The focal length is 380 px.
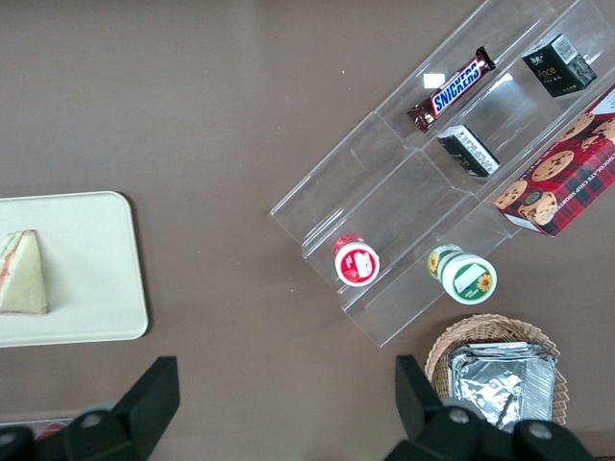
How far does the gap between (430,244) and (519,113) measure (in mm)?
236

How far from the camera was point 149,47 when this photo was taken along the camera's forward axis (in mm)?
579

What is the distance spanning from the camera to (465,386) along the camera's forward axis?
23.83 inches

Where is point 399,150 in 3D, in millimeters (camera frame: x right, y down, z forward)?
(135, -122, 599)

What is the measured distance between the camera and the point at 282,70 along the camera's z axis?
582mm

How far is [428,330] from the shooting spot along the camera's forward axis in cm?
65.5

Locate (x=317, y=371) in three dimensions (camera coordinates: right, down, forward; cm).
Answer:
(0.7, 25.0, 66.4)

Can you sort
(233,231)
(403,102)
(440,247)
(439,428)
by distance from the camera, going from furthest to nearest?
(233,231), (403,102), (440,247), (439,428)

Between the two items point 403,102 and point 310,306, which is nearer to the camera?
point 403,102

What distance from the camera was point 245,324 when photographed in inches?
25.72

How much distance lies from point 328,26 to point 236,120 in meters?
0.195

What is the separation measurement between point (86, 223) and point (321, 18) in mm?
491

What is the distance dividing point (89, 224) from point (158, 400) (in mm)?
596

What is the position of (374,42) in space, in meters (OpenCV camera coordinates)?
(0.091, -0.277, 0.572)

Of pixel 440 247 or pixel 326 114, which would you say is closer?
pixel 440 247

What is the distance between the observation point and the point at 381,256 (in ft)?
2.029

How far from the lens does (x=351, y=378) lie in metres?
0.665

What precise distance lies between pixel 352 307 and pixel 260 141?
12.07 inches

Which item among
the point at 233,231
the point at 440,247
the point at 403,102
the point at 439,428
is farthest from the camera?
the point at 233,231

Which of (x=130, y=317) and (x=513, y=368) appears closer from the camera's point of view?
(x=513, y=368)

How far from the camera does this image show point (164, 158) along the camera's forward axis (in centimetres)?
60.9

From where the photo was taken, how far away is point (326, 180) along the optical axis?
60.7 centimetres

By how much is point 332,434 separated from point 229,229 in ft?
1.344
